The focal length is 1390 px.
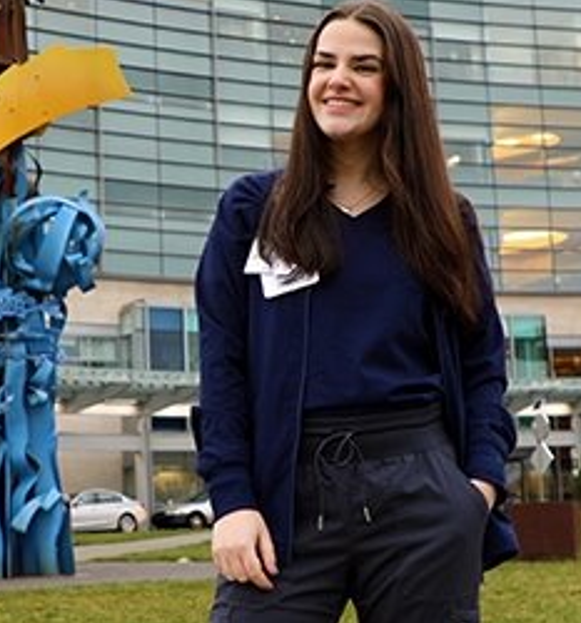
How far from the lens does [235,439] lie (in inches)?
111

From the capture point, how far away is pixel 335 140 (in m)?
3.02

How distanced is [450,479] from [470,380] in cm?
28

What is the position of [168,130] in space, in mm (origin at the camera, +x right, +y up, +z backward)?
(-4597, 6803, -51831)

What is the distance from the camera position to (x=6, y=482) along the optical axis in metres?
18.0

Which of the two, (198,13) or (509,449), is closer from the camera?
(509,449)

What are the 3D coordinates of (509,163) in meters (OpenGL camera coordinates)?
(9.09, 6.19, -58.44)

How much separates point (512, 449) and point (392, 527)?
15.8 inches

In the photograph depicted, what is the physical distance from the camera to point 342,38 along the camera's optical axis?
2989 mm

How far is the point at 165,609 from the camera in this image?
1266 cm

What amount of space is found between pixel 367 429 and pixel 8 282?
16.1 m

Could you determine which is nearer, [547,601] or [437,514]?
[437,514]

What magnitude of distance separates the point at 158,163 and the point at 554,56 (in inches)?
742

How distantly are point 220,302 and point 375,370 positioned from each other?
0.37 m

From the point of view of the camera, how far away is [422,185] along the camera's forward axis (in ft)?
9.71

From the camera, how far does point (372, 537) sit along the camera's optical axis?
9.10 ft

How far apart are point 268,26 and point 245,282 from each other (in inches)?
2126

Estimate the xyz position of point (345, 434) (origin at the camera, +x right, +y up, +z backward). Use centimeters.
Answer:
(11, -25, -279)

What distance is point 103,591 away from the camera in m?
14.9

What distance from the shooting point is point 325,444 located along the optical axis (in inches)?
110

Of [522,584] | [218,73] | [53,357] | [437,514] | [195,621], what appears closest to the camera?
[437,514]

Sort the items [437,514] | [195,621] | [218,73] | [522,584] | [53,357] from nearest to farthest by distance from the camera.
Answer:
[437,514] < [195,621] < [522,584] < [53,357] < [218,73]

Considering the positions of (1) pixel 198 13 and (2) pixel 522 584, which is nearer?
(2) pixel 522 584
